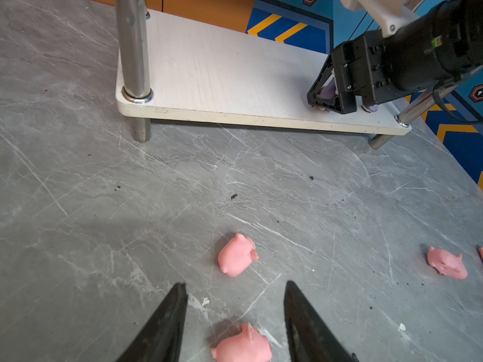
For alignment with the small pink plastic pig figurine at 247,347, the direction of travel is right.
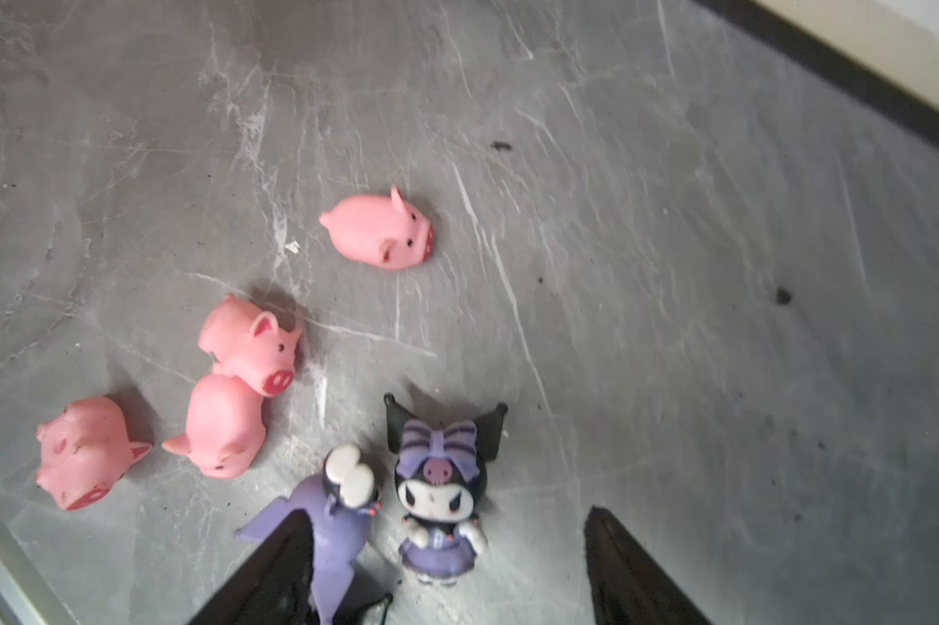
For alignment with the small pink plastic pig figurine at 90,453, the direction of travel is left.
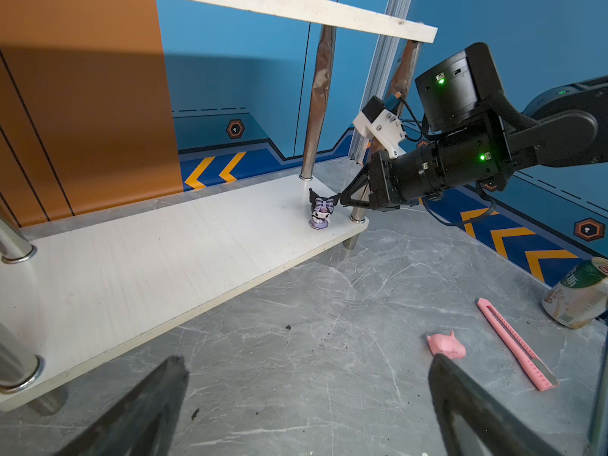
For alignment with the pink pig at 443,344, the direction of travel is right.
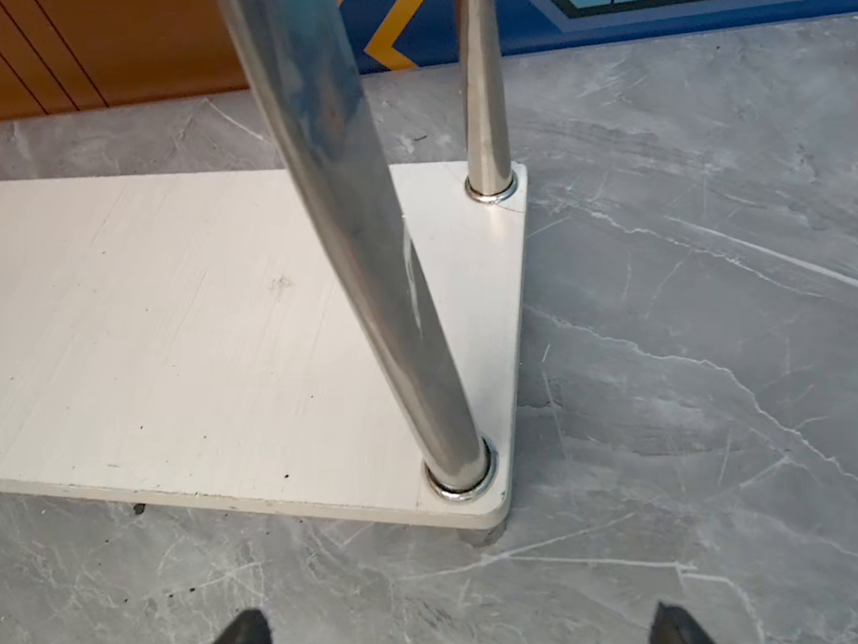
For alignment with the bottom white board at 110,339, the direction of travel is left.
